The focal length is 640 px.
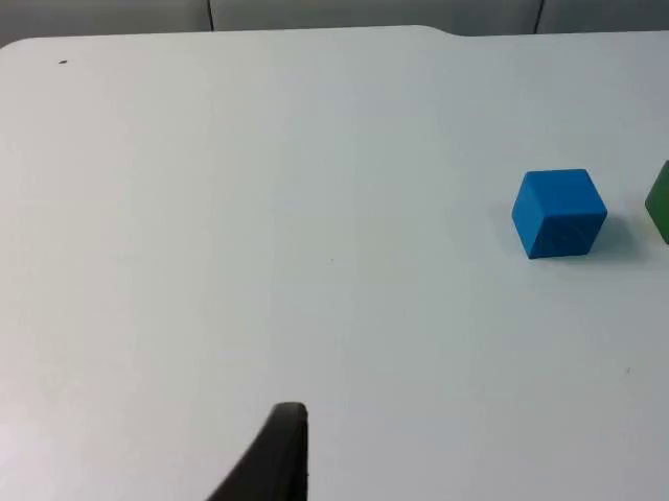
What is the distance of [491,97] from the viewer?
677mm

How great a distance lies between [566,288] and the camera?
1.665 ft

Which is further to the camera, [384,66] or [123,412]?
[384,66]

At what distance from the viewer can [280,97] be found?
0.68m

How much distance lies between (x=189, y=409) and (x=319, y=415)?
0.291 feet

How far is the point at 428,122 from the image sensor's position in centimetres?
65.0

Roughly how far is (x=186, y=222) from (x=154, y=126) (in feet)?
0.48

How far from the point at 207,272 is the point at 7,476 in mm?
197

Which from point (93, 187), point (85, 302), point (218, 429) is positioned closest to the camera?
point (218, 429)

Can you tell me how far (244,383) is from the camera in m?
0.45

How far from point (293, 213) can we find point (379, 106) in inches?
7.00

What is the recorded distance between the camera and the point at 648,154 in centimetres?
61.5

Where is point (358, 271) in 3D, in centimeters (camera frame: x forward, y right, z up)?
(51.9, 1.6, -0.8)

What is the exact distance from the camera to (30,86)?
0.69m

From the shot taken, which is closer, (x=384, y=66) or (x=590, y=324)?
(x=590, y=324)

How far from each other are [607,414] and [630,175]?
25.7cm

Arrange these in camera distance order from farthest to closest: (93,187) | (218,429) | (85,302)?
(93,187)
(85,302)
(218,429)

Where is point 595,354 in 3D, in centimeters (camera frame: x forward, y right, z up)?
(46.7, 18.6, -6.7)

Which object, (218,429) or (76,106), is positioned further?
(76,106)

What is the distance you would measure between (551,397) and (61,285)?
379mm

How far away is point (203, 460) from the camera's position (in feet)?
1.36

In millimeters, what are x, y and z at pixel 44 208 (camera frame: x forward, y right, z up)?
(569, -258, 48)

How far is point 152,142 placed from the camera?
630mm
